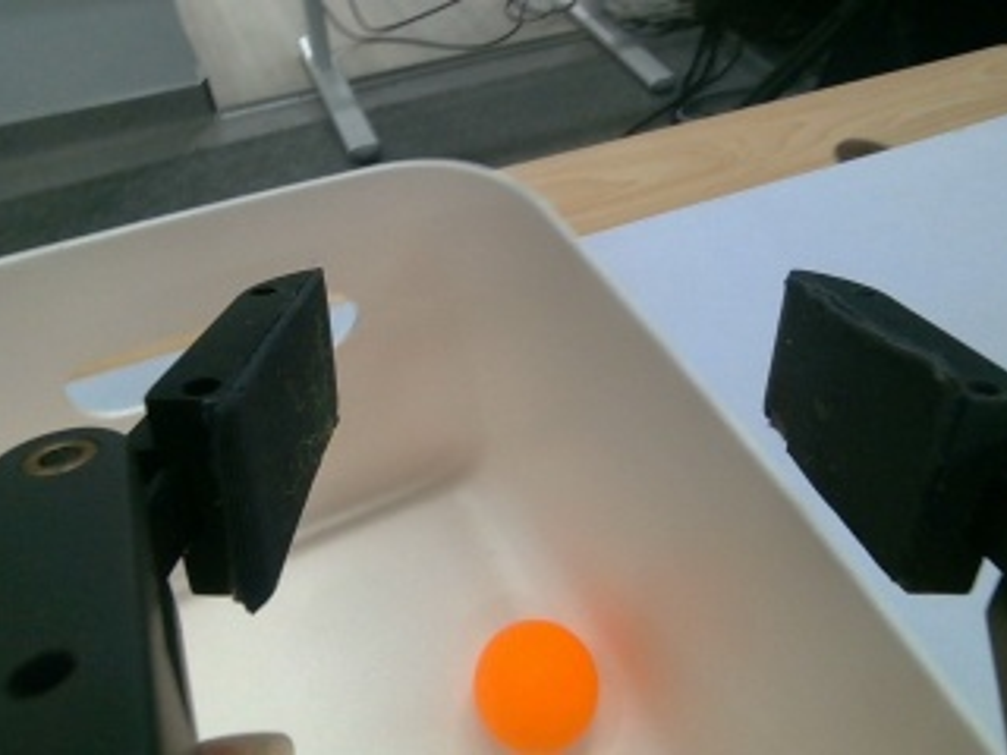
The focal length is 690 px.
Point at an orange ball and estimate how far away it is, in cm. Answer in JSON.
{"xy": [536, 687], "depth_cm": 23.3}
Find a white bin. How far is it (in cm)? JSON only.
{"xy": [662, 426], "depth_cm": 16.0}
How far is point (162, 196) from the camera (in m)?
1.448
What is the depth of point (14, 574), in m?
0.058
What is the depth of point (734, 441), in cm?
13.7
